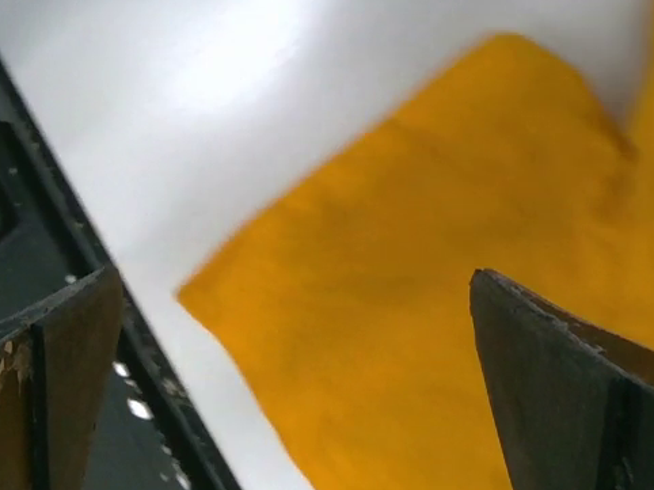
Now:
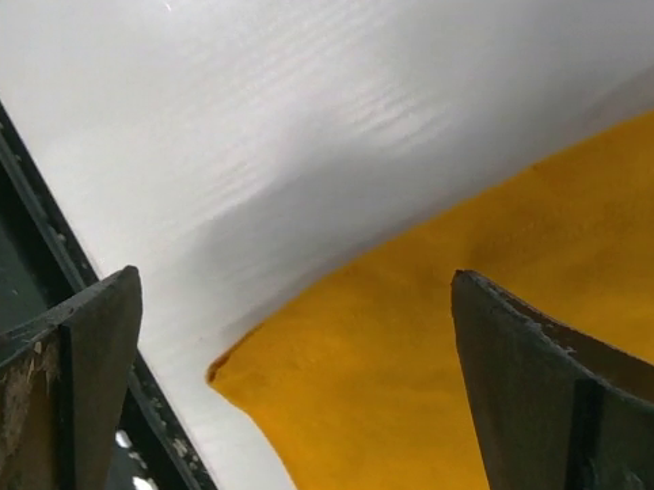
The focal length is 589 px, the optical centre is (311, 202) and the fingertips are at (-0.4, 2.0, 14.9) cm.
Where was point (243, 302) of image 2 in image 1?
[202, 241]
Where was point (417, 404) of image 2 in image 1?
[334, 308]
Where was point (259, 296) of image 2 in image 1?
[212, 235]
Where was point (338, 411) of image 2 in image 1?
[277, 321]
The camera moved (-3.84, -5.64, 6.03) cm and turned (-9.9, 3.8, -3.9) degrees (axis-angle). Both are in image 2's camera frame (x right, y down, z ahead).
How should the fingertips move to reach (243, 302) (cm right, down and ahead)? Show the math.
In image 1: (202, 241)
Lens distortion: small
Without the rotation = (202, 241) rotated by (9.9, -3.8, 3.9) degrees = (161, 130)
Shift in y = 130 - 302 = -172 px
Pixels from centre = 130 - 202 = -72 px
Depth = (focal length · move down - pixels from centre · move ahead) / shift = (589 · (-5.64) - (-72) · 6.03) / (-172) = (-3321.96 - (-434.16)) / (-172) = -2887.8 / (-172) = 16.8 cm
Right of the camera = (x - centre x) · depth / focal length = (243 - 311) · 16.8 / 589 = -1.9 cm
Down from the camera = (y - centre y) · depth / focal length = (302 - 202) · 16.8 / 589 = 2.9 cm
Offset = (right, down, depth) - fingertips = (-1.9, 2.9, 16.8) - (-0.4, 2.0, 14.9) = (-1.5, 0.9, 1.9) cm
Between the fingers? no
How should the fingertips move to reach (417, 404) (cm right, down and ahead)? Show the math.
In image 1: (334, 308)
Lens distortion: small
Without the rotation = (334, 308) rotated by (9.9, -3.8, 3.9) degrees = (291, 205)
Shift in y = 205 - 404 = -199 px
Pixels from centre = 205 - 202 = 3 px
Depth = (focal length · move down - pixels from centre · move ahead) / shift = (589 · (-5.64) - 3 · 6.03) / (-199) = (-3321.96 - 18.09) / (-199) = -3340.05 / (-199) = 16.8 cm
Right of the camera = (x - centre x) · depth / focal length = (417 - 311) · 16.8 / 589 = 3.0 cm
Down from the camera = (y - centre y) · depth / focal length = (404 - 202) · 16.8 / 589 = 5.8 cm
Offset = (right, down, depth) - fingertips = (3.0, 5.8, 16.8) - (-0.4, 2.0, 14.9) = (3.4, 3.8, 1.9) cm
Between the fingers? no
